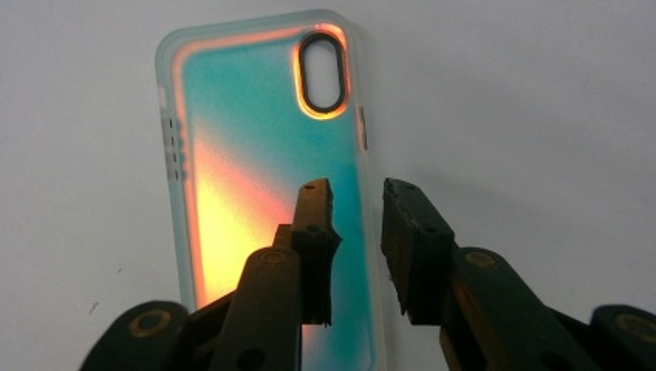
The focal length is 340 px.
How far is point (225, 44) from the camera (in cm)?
12.9
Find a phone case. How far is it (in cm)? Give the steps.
Location: (256, 142)
Edges: (172, 207), (366, 188)
Span in pixels = sqrt((366 - 172)^2 + (207 - 188)^2) = 195 px
Real span ≈ 7.6 cm
Distance = focal length * real span / span in pixels = 340 * 7.6 / 195 = 13.3 cm
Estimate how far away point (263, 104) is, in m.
0.13
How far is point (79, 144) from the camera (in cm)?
13.4
